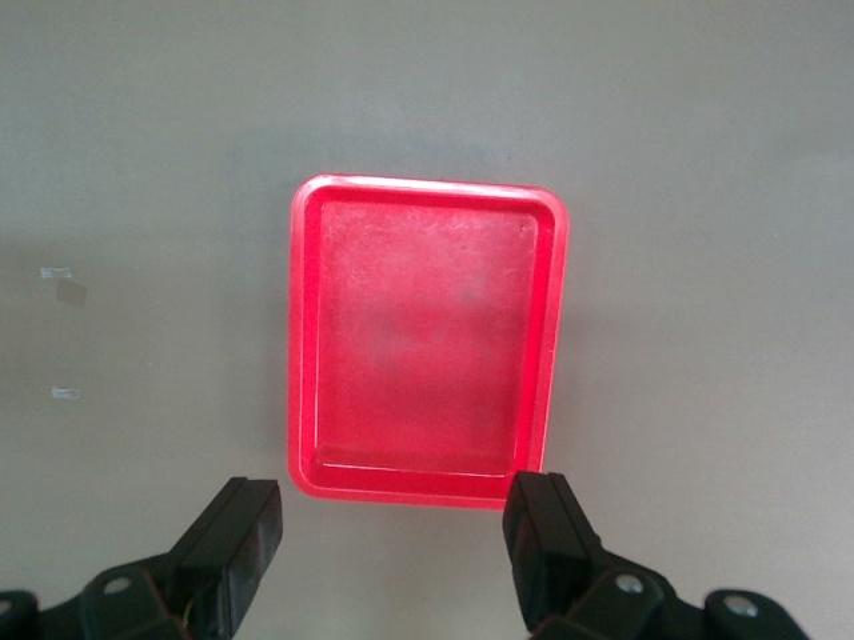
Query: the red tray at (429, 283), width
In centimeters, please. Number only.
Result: 26.3
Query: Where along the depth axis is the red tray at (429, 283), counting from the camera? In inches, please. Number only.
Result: 20.7
